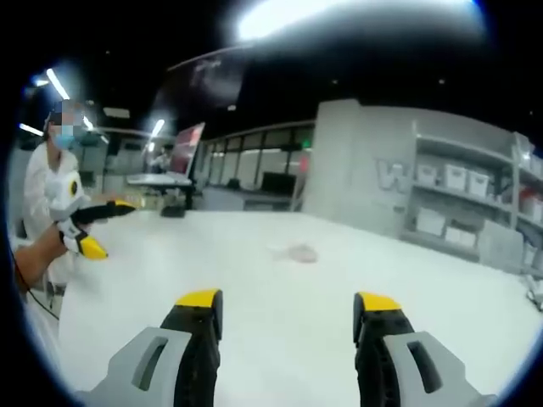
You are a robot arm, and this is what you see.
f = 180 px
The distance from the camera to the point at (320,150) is 308.2 centimetres.
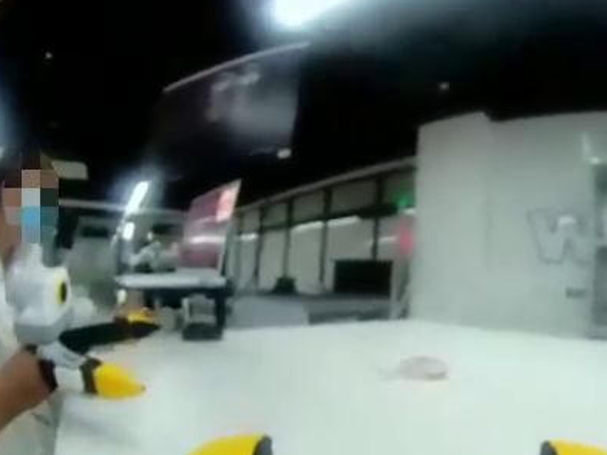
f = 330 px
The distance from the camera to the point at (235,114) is 85.9 centimetres.
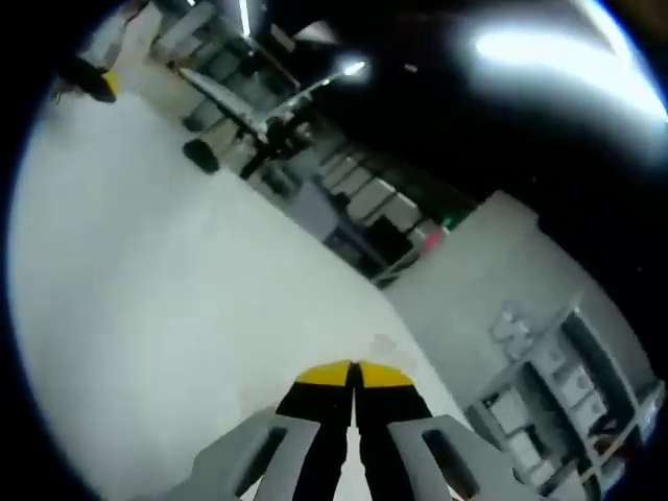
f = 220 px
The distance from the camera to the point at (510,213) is 241.9 centimetres.
